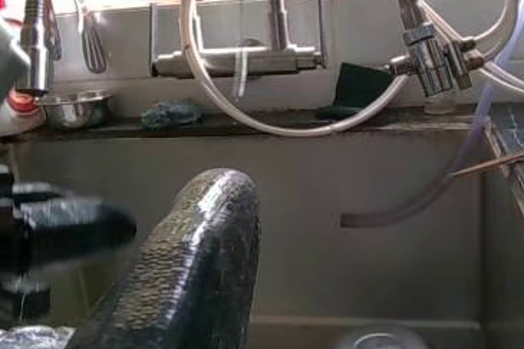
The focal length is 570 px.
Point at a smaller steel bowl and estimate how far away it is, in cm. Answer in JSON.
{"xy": [78, 111], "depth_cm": 63.5}
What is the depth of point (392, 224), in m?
0.605
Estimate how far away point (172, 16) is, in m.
0.637
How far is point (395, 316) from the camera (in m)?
0.624
